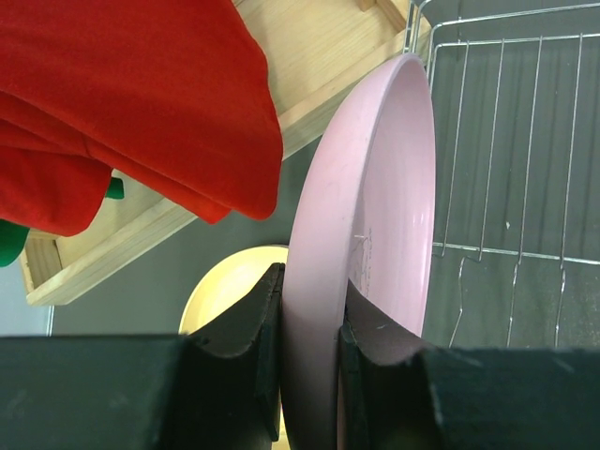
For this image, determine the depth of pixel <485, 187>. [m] Depth: 0.340 metres.
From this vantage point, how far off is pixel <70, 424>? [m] 0.030 metres from the camera.
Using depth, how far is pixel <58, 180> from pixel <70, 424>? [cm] Estimated: 25.0 centimetres.
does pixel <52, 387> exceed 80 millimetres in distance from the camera No.
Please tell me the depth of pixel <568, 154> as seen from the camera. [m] I'd estimate 0.319 metres.
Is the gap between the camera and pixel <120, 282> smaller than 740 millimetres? Yes.
